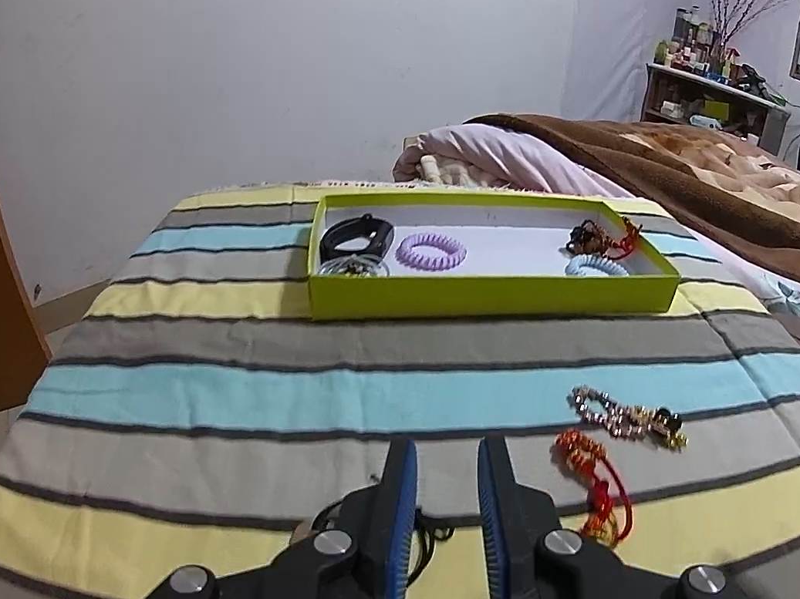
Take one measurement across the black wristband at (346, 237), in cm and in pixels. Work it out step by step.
Real span ≈ 6.0 cm
Endpoints: (321, 239), (392, 235)
Span in the image = √((392 − 321)² + (239 − 235)²) = 71 px
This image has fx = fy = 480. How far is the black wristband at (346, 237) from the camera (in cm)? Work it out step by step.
Depth = focal length × real span / span in the image = 480 × 6.0 / 71 = 40.6 cm
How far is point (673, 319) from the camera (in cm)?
34.8
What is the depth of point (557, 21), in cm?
157.0
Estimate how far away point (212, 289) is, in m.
0.326
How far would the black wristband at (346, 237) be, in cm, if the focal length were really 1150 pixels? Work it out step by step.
Depth = focal length × real span / span in the image = 1150 × 6.0 / 71 = 97.2 cm
